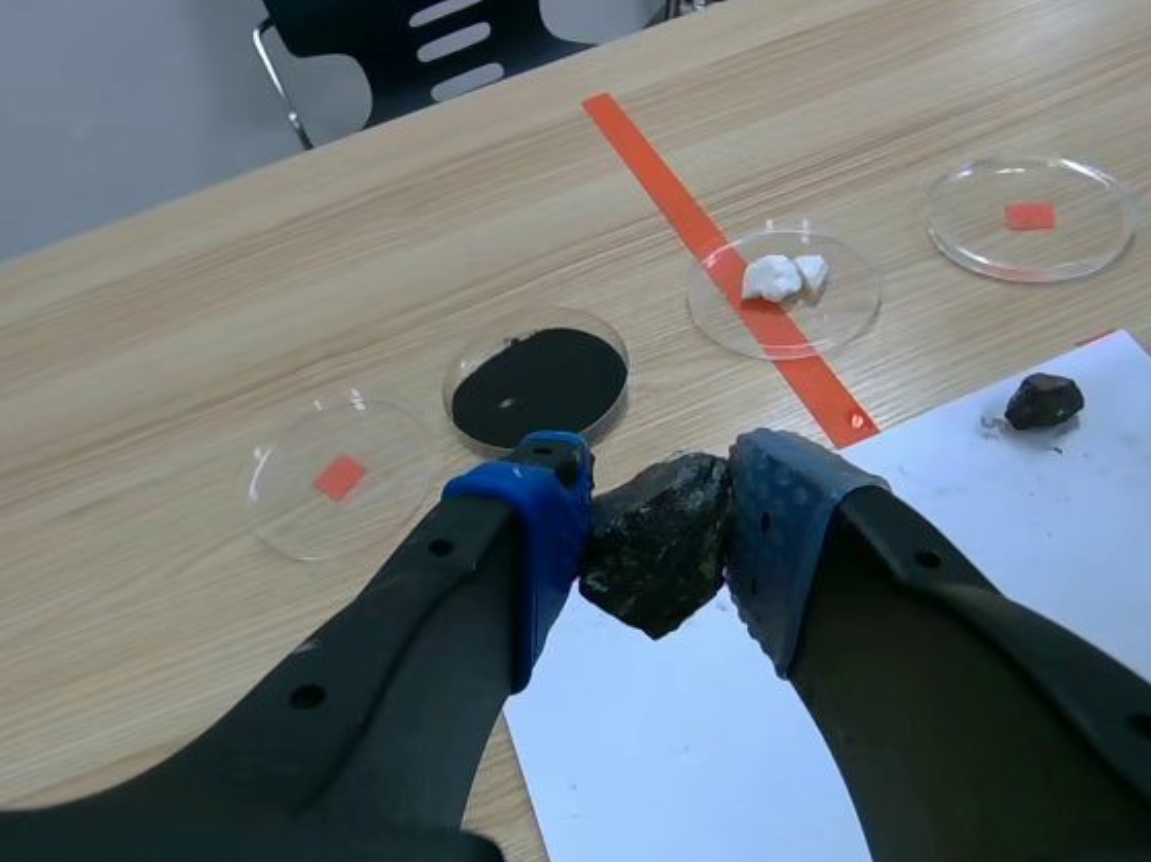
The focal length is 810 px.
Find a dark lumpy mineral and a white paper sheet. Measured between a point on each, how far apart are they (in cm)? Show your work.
Dark lumpy mineral: at (655, 566), depth ≈ 14.1 cm
White paper sheet: at (1014, 570), depth ≈ 29.3 cm
Gap in the image plane ≈ 14.9 cm
Depth gap = 29.3 - 14.1 = 15.2 cm
Distance = sqrt(gap in the image plane^2 + depth gap^2) = sqrt(14.9^2 + 15.2^2) = 21.3 cm
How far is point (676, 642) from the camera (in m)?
0.301
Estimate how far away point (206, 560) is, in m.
0.367
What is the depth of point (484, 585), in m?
0.105
